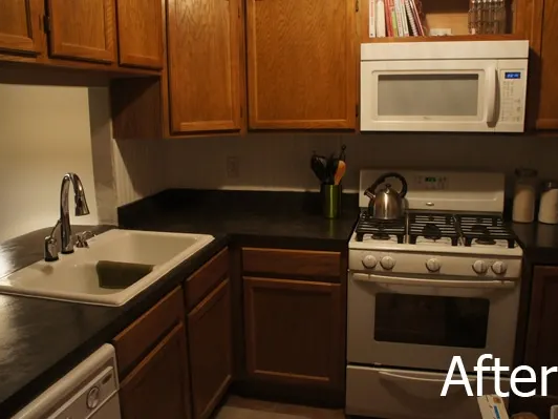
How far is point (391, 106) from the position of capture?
7.52ft

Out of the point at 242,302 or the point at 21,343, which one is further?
the point at 242,302

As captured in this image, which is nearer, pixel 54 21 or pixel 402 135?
pixel 54 21

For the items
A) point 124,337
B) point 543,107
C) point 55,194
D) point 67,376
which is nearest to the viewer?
point 67,376

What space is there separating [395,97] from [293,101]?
469 millimetres

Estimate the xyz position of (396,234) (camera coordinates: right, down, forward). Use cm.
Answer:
(50, 11, 225)

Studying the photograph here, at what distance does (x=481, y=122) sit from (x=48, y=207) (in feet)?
6.83

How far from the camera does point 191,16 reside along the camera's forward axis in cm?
225

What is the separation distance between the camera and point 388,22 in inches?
90.8

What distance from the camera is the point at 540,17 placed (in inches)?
84.5

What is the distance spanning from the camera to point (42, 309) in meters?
1.46

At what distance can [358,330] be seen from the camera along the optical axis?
224cm

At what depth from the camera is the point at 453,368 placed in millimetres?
2162

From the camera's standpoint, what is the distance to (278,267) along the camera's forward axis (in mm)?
2271

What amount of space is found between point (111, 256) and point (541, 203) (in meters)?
1.93

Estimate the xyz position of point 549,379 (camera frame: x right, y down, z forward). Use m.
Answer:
(1.10, 0.69, 2.14)

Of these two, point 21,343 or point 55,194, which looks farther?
point 55,194

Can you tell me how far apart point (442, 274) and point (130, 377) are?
49.4 inches

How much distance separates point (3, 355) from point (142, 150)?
155 centimetres

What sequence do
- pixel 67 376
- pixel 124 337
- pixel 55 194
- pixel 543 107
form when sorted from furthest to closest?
pixel 55 194 → pixel 543 107 → pixel 124 337 → pixel 67 376

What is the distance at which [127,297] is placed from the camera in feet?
4.94

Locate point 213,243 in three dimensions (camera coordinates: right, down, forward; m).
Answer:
(-0.27, 0.14, 2.13)

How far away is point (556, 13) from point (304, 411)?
202cm
